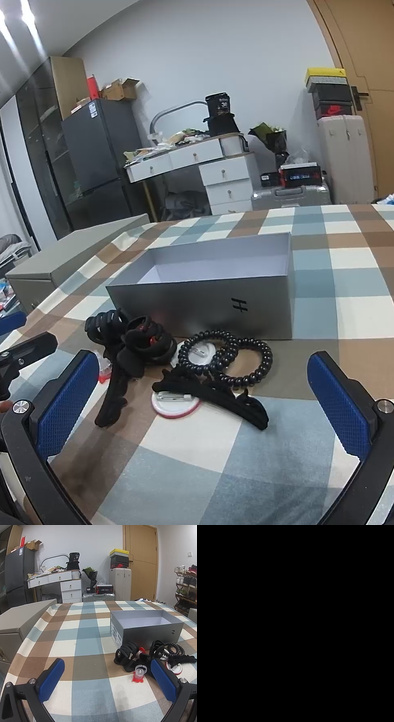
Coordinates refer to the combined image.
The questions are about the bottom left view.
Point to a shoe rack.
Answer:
[191,587]

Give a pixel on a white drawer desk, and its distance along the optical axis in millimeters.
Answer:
(67, 584), 1495 millimeters

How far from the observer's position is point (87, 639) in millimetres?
263

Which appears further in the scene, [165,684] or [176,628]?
[176,628]

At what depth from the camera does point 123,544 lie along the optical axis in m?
1.63

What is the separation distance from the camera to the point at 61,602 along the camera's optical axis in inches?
69.43

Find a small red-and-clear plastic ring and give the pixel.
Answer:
(138,674)

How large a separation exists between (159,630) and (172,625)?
0.135 feet

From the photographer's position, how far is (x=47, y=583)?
1.42 meters

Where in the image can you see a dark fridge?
(19,572)

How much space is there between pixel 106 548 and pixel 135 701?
2256 millimetres

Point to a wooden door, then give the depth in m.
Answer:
(141, 559), 1.803 m

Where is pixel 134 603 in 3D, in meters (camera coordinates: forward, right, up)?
(0.574, 0.211, 0.122)

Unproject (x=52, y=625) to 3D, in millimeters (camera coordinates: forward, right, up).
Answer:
(343, -166, -5)

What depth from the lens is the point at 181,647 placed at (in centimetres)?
19.3

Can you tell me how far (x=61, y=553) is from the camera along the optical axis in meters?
1.60

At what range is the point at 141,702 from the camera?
10.5 cm

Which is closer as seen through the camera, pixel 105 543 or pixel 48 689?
pixel 48 689

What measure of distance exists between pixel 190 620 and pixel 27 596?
2140 millimetres

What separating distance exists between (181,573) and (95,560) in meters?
1.61

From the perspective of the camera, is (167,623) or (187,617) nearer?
(167,623)

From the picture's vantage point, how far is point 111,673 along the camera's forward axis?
16.3 centimetres
